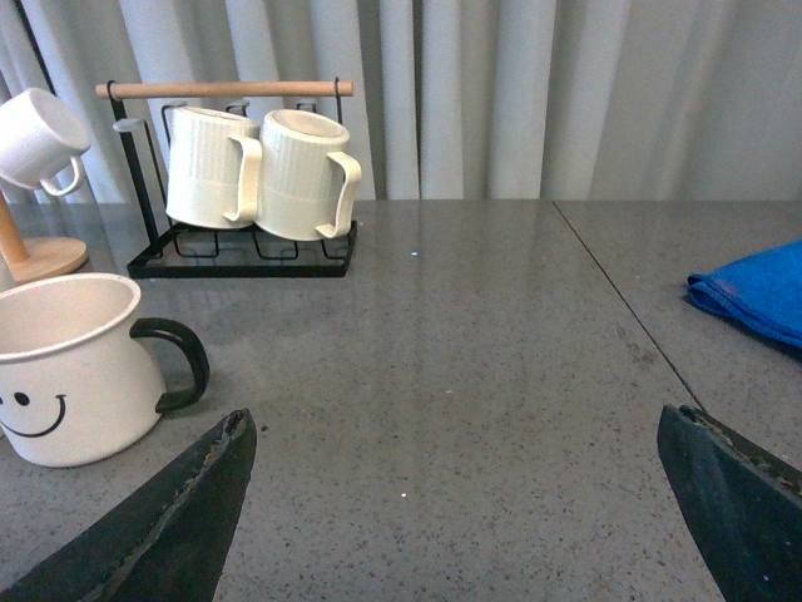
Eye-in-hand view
1. How far are the fingers' ends from the cup at pixel [84, 391] (centimetres)? Roughly is fine. Return JSON.
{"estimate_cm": 25}
2. Tell me whether the blue cloth at pixel [756, 291] is left or right of the end effector. Return JSON.
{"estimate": "right"}
3. What's the distance to the blue cloth at pixel [756, 291] from the camera position (centimetres)? Roughly is fine. Return JSON.
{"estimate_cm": 43}
